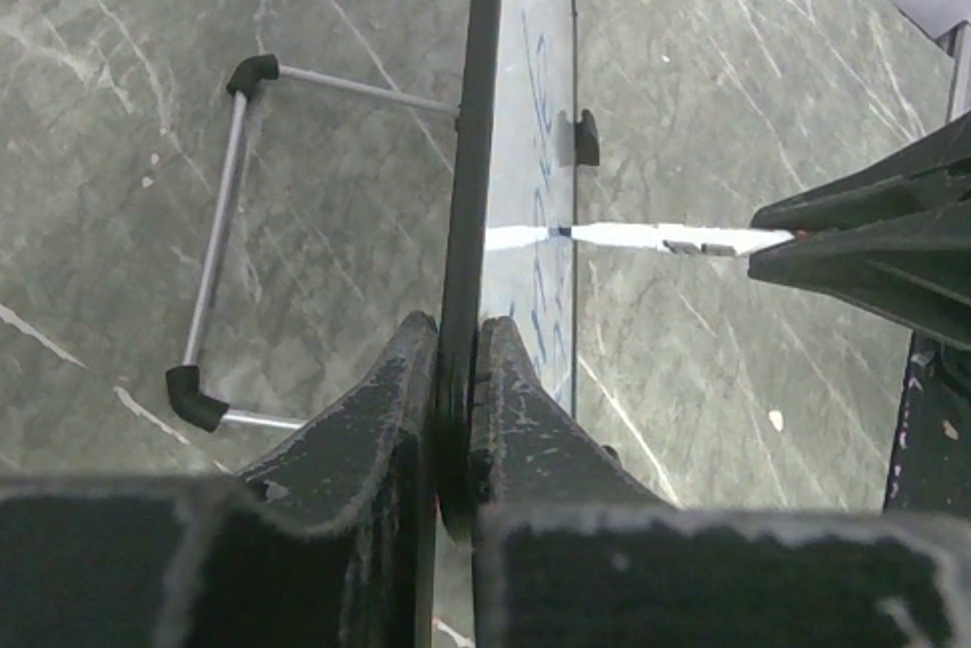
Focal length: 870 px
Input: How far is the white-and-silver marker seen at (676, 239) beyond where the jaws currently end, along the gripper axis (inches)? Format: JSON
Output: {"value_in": 4.1}
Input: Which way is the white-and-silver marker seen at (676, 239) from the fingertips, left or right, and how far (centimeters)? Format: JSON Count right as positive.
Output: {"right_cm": 6.5}
